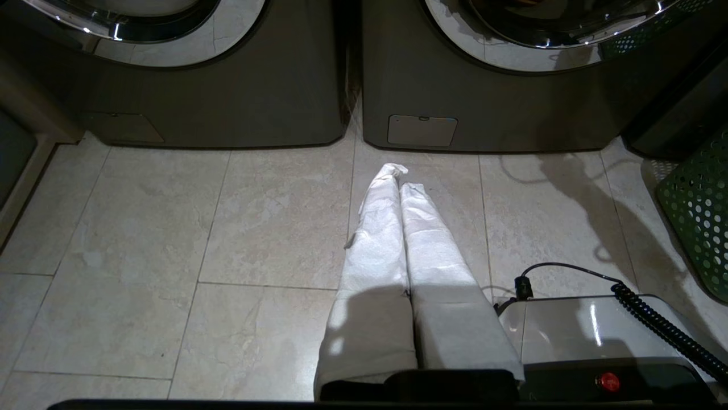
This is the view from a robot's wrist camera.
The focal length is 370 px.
Give the 3D distance separating point column 580, row 222 and point column 187, row 172. In mm, please.
=> 1079 millimetres
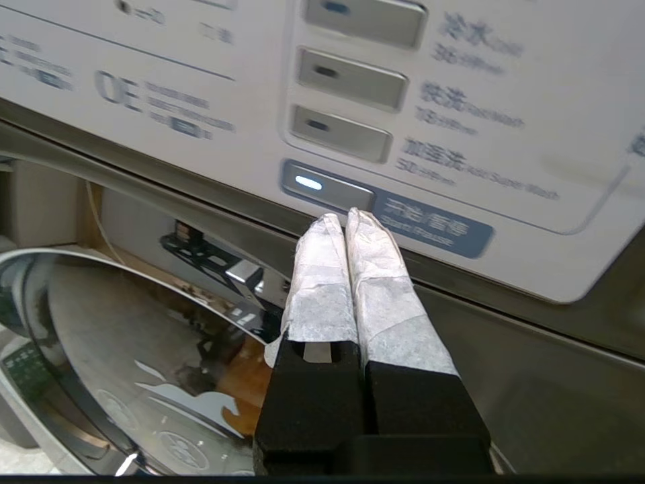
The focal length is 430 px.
Give the 3D distance separating point column 64, row 38 and point column 426, row 426. In mm, please.
=> 156 millimetres
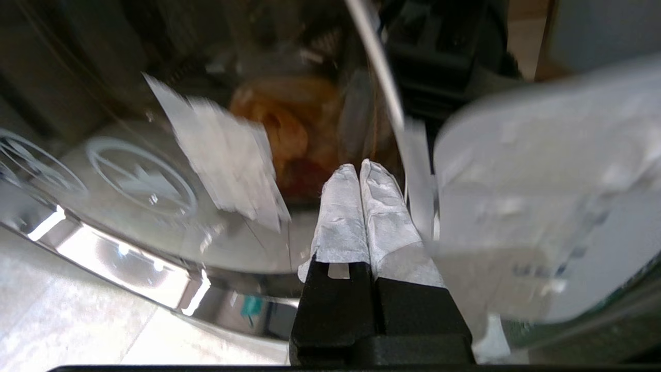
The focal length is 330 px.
Give the 3D distance separating point column 22, row 278 and point column 79, row 295. In mm, please.
=> 220 millimetres
